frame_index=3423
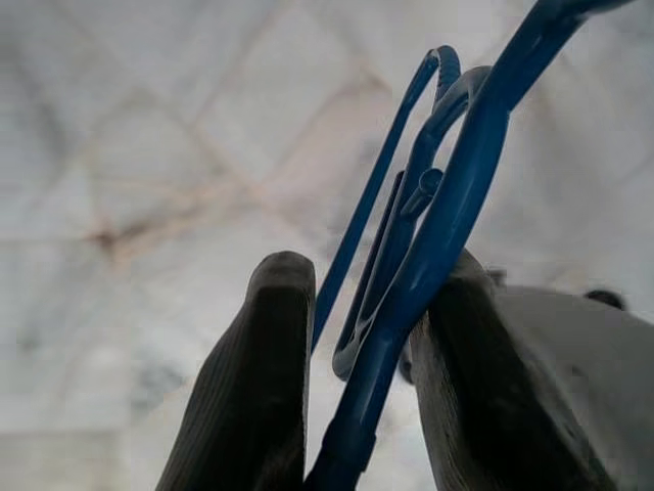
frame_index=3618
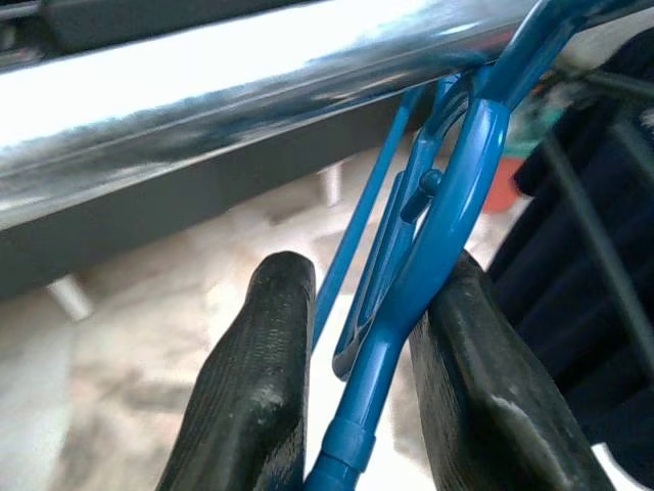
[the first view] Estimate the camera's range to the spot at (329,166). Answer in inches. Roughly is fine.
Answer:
24 in, roughly.
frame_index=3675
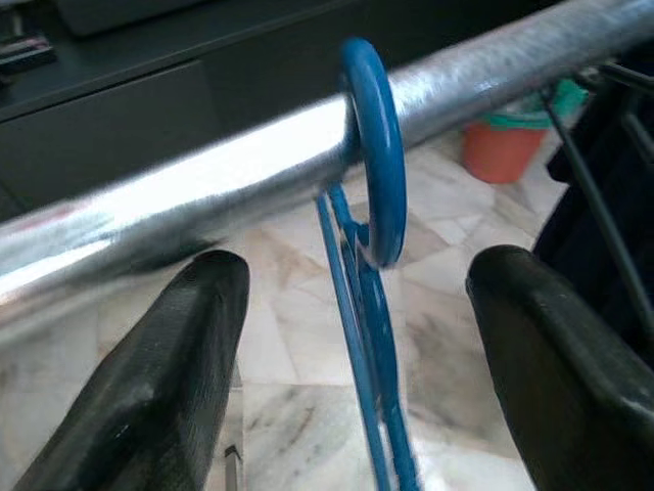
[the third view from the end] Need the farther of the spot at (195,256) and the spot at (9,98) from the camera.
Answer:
The spot at (9,98) is the farther one.
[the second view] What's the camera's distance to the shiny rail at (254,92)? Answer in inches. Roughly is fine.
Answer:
Around 3 in.
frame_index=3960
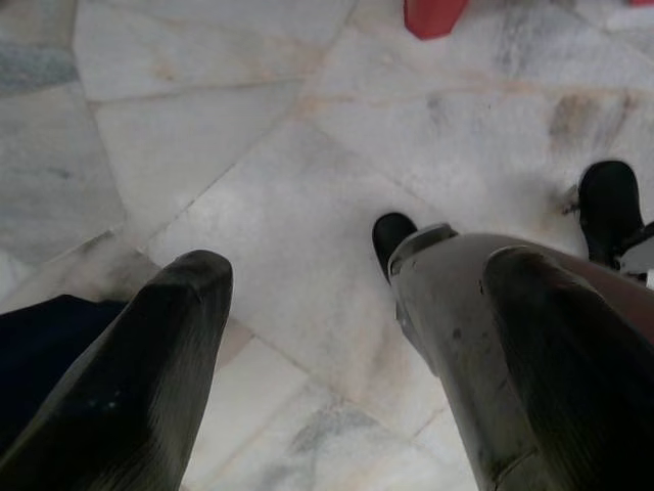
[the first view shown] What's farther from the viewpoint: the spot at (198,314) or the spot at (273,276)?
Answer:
The spot at (198,314) is further away.
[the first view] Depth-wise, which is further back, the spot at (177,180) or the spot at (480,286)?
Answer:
The spot at (177,180), by depth.
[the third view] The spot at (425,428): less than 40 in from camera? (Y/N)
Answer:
Y
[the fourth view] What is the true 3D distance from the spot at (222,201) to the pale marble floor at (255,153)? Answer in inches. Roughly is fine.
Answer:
My estimate is 3 in.
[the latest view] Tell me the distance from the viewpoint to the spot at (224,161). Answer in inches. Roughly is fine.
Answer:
Depth: 24 in.
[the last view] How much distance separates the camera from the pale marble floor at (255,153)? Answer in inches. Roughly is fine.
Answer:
It's about 24 in away.
